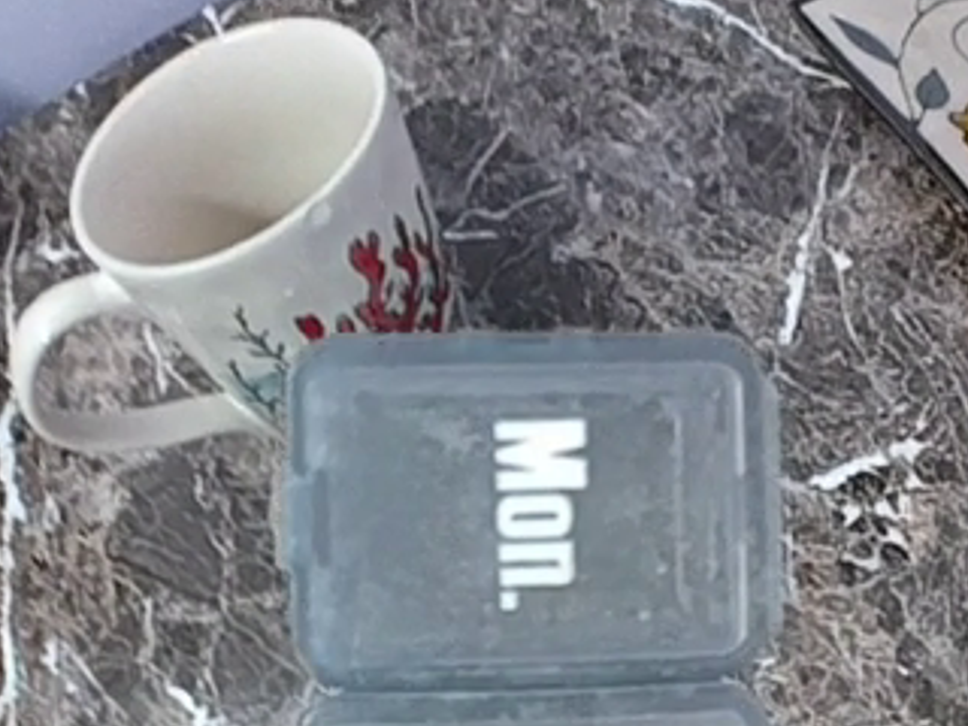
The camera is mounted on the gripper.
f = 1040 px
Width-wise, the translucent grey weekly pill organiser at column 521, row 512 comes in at 2.8 centimetres.
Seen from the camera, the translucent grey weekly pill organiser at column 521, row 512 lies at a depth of 8.1 centimetres.
